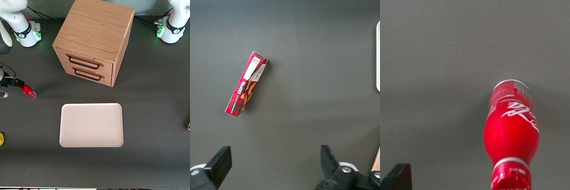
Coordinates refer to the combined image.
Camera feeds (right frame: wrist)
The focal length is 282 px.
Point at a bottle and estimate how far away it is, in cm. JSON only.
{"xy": [510, 134], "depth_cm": 21.3}
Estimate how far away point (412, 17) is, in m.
0.332
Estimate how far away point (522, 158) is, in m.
0.195
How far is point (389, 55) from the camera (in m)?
0.342
